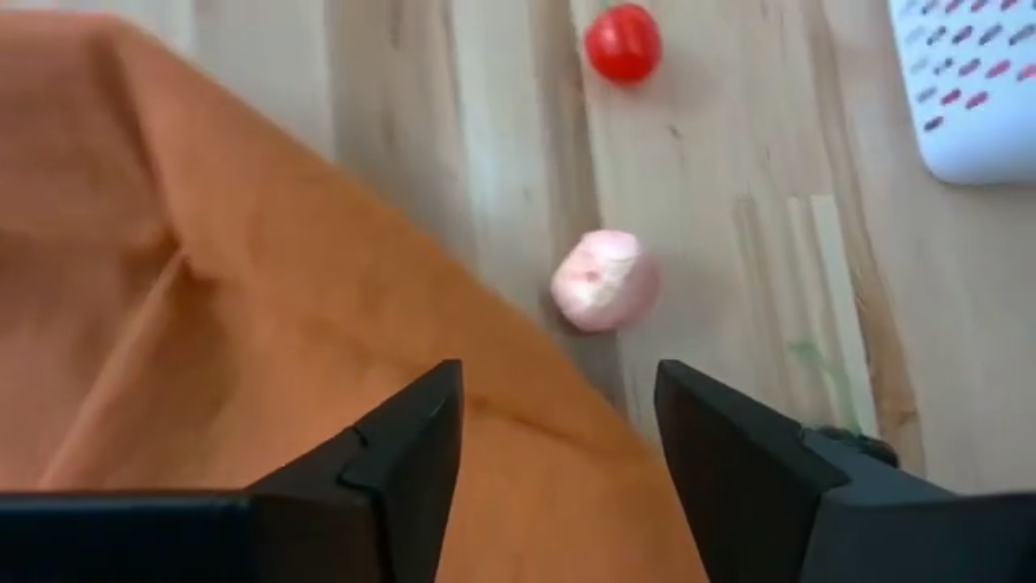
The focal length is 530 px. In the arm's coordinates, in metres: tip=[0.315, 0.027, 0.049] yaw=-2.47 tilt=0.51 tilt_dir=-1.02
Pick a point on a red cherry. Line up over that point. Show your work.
Red cherry: at (624, 38)
Spot straight below the gripper: (549, 385)
Offset right in the image ≈ 0.025 m
Offset up in the image ≈ 0.110 m
Image right, in the arm's axes = (cos(yaw), sin(yaw)) = (cos(-2.47), sin(-2.47)) = (-0.783, -0.622)
Image up, in the arm's axes = (-sin(yaw), cos(yaw)) = (0.622, -0.783)
Move = offset right × image right + offset up × image up = 0.025 × (-0.783, -0.622) + 0.110 × (0.622, -0.783) = (0.049, -0.102) m
New position = tip + move = (0.315, 0.027) + (0.049, -0.102) = (0.364, -0.075) m
Length of the move = √(0.049² + (-0.102)²) = 0.113 m
Lined up already (within 0.02 m)? 0.113 ≥ 0.02, so no
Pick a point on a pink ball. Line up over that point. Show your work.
Pink ball: at (606, 284)
Spot straight below the gripper: (549, 385)
Offset right in the image ≈ 0.017 m
Offset up in the image ≈ 0.029 m
Image right, in the arm's axes = (cos(yaw), sin(yaw)) = (cos(-2.47), sin(-2.47)) = (-0.783, -0.622)
Image up, in the arm's axes = (-sin(yaw), cos(yaw)) = (0.622, -0.783)
Move = offset right × image right + offset up × image up = 0.017 × (-0.783, -0.622) + 0.029 × (0.622, -0.783) = (0.005, -0.033) m
New position = tip + move = (0.315, 0.027) + (0.005, -0.033) = (0.320, -0.006) m
Length of the move = √(0.005² + (-0.033)²) = 0.033 m
Lined up already (within 0.02 m)? 0.033 ≥ 0.02, so no
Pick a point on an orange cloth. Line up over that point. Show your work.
Orange cloth: at (232, 298)
Spot straight below the gripper: (549, 385)
Offset right in the image ≈ -0.095 m
Offset up in the image ≈ 0.025 m
Image right, in the arm's axes = (cos(yaw), sin(yaw)) = (cos(-2.47), sin(-2.47)) = (-0.783, -0.622)
Image up, in the arm's axes = (-sin(yaw), cos(yaw)) = (0.622, -0.783)
Move = offset right × image right + offset up × image up = -0.095 × (-0.783, -0.622) + 0.025 × (0.622, -0.783) = (0.090, 0.040) m
New position = tip + move = (0.315, 0.027) + (0.090, 0.040) = (0.405, 0.067) m
Length of the move = √(0.090² + 0.040²) = 0.098 m
Lined up already (within 0.02 m)? 0.098 ≥ 0.02, so no
